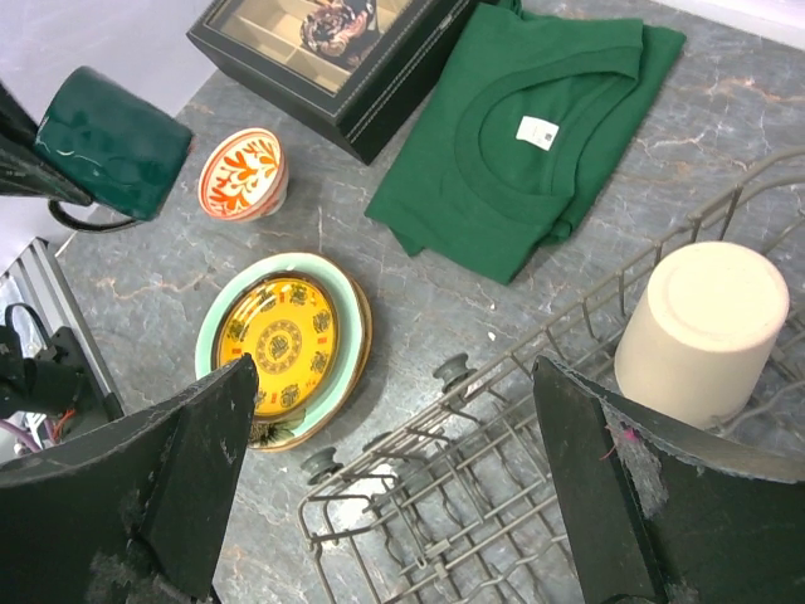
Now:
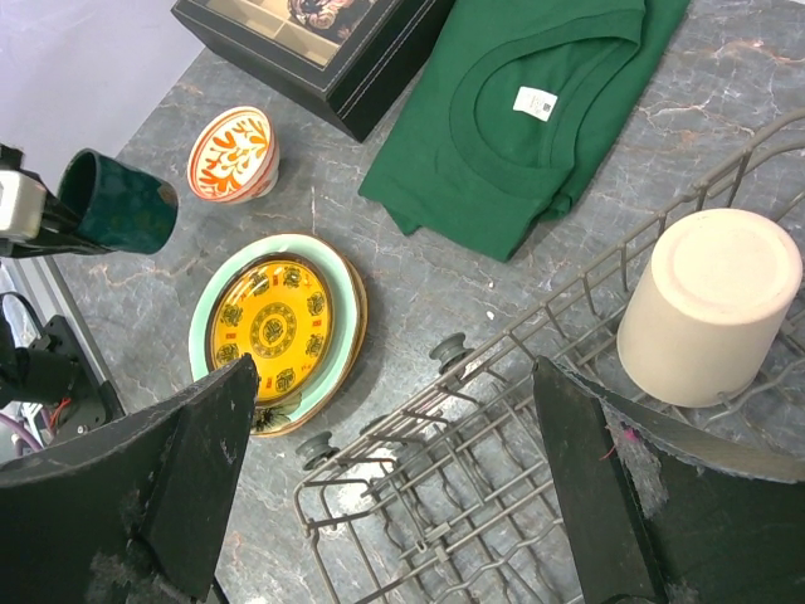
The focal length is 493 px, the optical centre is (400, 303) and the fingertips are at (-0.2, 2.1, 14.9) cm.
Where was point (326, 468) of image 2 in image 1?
[330, 483]
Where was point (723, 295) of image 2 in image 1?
[716, 323]
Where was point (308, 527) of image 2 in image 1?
[312, 541]
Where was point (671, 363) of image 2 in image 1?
[666, 386]
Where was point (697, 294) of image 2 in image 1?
[691, 322]
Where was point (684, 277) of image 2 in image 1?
[679, 305]
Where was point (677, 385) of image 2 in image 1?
[672, 408]
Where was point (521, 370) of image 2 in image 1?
[521, 390]
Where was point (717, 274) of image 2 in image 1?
[710, 304]
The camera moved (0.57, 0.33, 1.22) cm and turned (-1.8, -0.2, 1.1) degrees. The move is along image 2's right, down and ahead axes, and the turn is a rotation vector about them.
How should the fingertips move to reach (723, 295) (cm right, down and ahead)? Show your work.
Match in image 1: (716, 323)
Lens distortion: small
With the camera's turn undone = (716, 323) rotated by (1.8, 0.2, -1.1) degrees = (718, 301)
Disparity in y = 301 - 295 = 6 px, too small to triangulate
Depth by eye ≈ 22.6 cm
Right of the camera ≈ 15.0 cm
Down from the camera ≈ -0.4 cm
Offset = (right, down, depth) - fingertips = (15.0, -0.4, 22.6) - (-0.2, 2.1, 14.9) = (15.2, -2.5, 7.7) cm
Would the fingertips close on that exact spot? no
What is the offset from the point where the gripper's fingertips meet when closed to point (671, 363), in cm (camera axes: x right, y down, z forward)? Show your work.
Match in image 1: (666, 386)
Lens distortion: small
With the camera's turn undone = (666, 386) rotated by (1.8, 0.2, -1.1) degrees = (668, 365)
Disparity in x = 668 - 671 = -3 px, too small to triangulate
Depth by eye ≈ 27.8 cm
Right of the camera = (x - centre x) × depth / focal length = (671 - 400) × 27.8 / 493 = 15.3 cm
Down from the camera = (y - centre y) × depth / focal length = (363 - 303) × 27.8 / 493 = 3.4 cm
Offset = (right, down, depth) - fingertips = (15.3, 3.4, 27.8) - (-0.2, 2.1, 14.9) = (15.5, 1.3, 12.9) cm
Would the fingertips close on that exact spot? no
